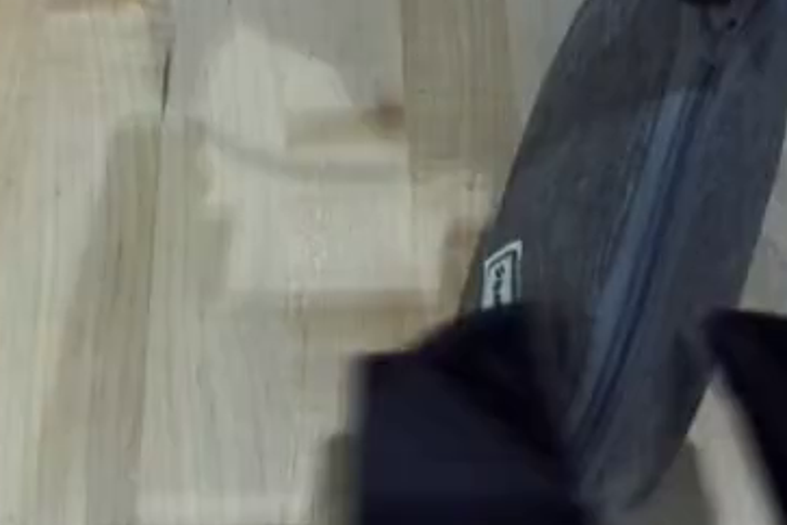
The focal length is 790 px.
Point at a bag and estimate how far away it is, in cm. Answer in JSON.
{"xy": [618, 237], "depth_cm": 19.2}
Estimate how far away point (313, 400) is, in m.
0.26
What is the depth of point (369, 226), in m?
0.29
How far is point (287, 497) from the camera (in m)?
0.25
